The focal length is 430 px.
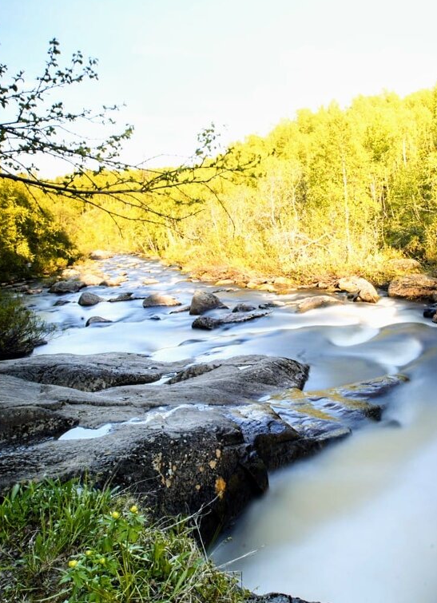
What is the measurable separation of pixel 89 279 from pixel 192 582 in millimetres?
26818

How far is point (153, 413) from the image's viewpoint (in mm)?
4779

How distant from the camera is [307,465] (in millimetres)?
5085

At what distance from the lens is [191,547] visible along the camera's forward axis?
7.75ft

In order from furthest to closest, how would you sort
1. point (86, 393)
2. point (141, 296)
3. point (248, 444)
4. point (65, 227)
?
point (65, 227) → point (141, 296) → point (86, 393) → point (248, 444)

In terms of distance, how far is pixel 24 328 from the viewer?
10.9m

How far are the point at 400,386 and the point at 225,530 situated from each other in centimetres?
484

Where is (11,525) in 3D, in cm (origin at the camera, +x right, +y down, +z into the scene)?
(-111, 120, 233)

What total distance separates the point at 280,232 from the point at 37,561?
23.7 m

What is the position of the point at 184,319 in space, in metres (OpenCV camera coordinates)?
(-1.26, 0.64, 15.83)

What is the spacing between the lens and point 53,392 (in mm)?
5304

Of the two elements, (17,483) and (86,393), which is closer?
(17,483)

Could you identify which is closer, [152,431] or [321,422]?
[152,431]

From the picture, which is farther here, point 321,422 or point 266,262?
point 266,262

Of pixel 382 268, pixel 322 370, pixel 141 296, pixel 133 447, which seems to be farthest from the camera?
pixel 141 296

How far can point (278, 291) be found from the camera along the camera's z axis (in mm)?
19747

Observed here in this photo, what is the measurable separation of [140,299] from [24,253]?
1086cm

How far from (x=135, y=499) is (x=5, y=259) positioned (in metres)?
25.5

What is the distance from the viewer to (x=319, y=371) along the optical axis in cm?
896

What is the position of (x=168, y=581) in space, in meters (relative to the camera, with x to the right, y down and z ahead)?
(-0.23, 1.27, 1.99)

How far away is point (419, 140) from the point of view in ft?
107

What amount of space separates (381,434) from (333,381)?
2410 mm

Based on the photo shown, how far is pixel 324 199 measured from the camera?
23724 mm
